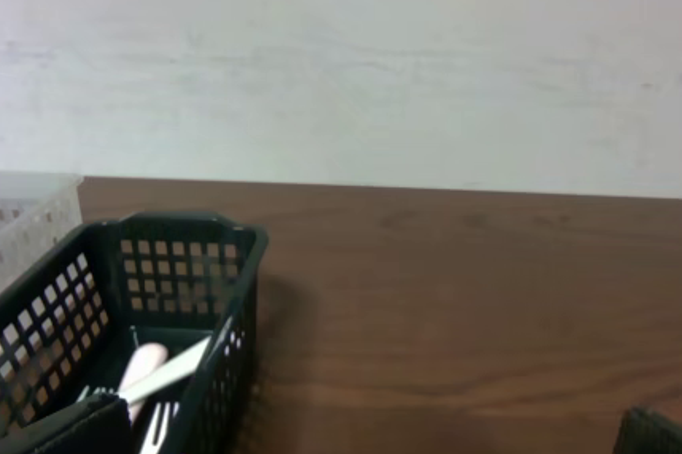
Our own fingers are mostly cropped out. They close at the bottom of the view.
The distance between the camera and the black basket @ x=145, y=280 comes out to 36 cm.
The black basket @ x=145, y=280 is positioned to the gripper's left.
